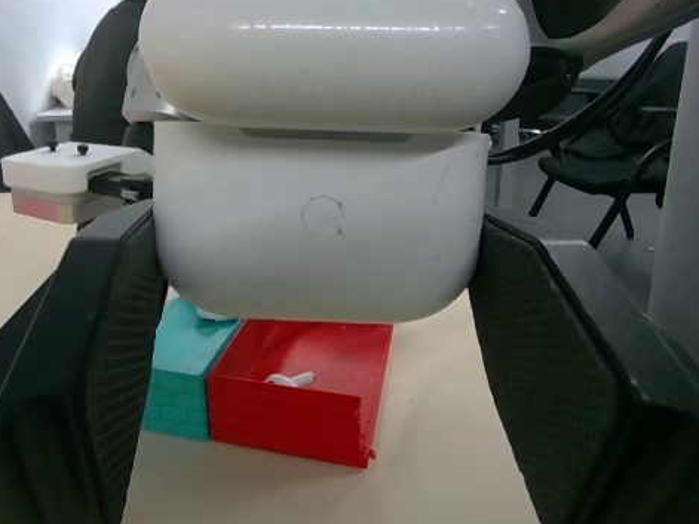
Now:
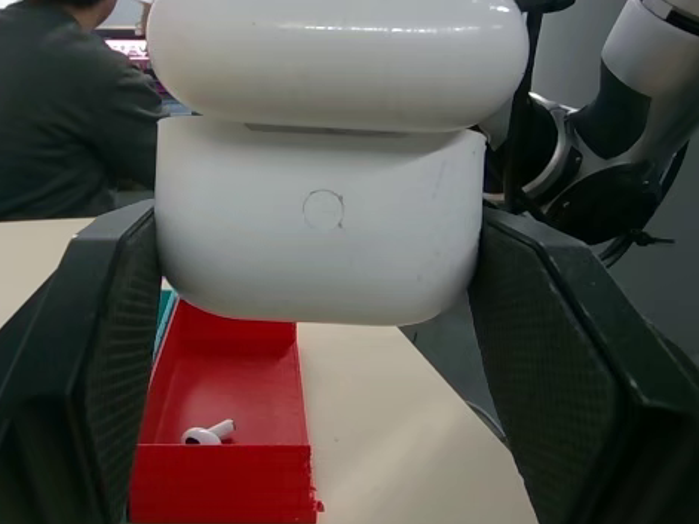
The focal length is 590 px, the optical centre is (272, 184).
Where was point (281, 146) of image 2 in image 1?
moved
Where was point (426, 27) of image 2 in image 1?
moved
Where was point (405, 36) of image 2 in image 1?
moved
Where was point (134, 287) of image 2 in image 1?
on the gripper
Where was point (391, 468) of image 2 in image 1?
[463, 430]
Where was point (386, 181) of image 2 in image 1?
moved
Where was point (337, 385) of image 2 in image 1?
[421, 350]
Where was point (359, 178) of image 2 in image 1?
moved
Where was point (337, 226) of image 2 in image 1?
moved
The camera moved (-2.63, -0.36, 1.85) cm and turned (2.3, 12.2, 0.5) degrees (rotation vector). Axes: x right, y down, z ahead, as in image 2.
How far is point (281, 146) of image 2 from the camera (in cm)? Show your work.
Same point in image 1: it moved, so can't triangulate
Depth ≈ 8.7 cm
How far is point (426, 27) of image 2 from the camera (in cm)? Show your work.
Same point in image 1: it moved, so can't triangulate
Depth ≈ 7.6 cm
